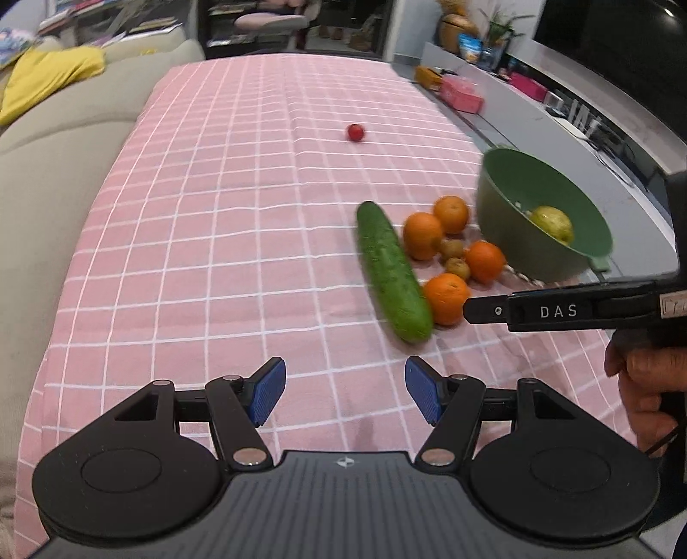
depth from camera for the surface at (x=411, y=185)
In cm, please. Maybe 41.1 cm.
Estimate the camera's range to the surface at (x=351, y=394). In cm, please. 23.4 cm.
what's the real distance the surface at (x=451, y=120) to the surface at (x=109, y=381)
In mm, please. Roughly 1998 mm.
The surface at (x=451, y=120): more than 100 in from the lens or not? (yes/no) No.
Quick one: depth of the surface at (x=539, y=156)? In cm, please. Estimated at 145.6 cm.
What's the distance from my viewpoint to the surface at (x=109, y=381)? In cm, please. I'd estimate 20.3 cm.
